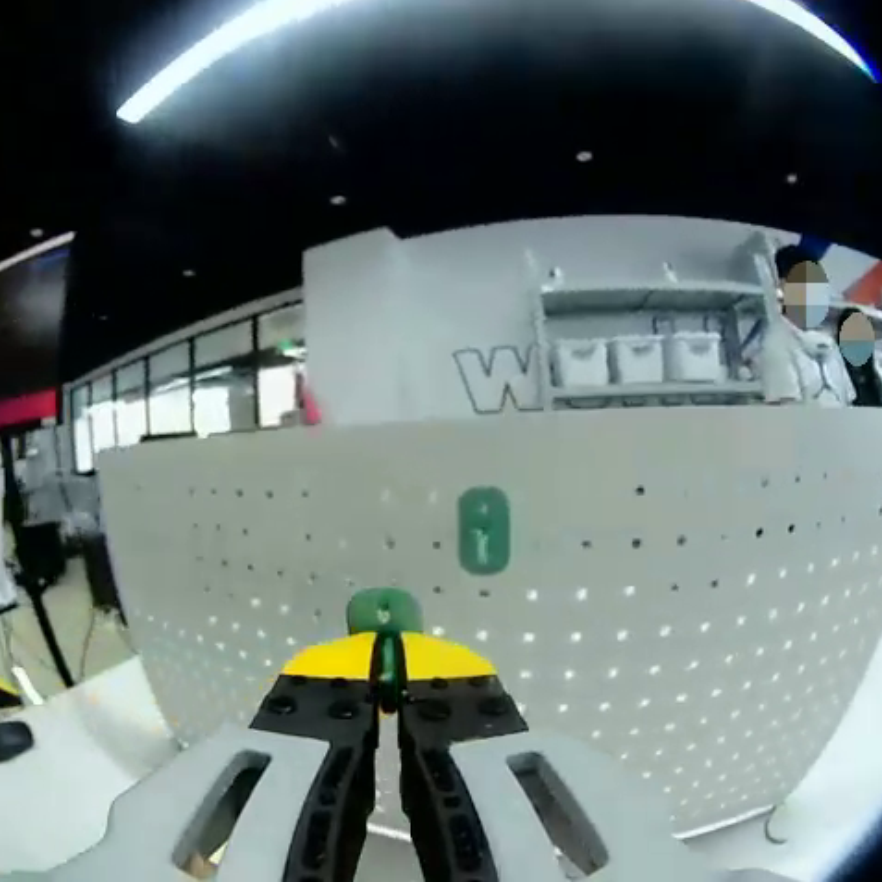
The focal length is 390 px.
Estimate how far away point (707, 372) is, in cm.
150.5
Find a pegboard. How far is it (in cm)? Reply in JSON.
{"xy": [677, 603], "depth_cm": 15.1}
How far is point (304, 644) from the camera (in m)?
0.237
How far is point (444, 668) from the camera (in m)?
0.084
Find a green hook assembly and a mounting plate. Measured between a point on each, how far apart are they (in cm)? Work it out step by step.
Green hook assembly: at (383, 614), depth ≈ 12.0 cm
Mounting plate: at (483, 533), depth ≈ 18.7 cm
Offset in the image plane ≈ 5.0 cm
Depth offset = 18.7 - 12.0 = 6.7 cm
Total distance = √(offset in the image plane² + depth offset²) = √(5.0² + 6.7²) = 8.4 cm
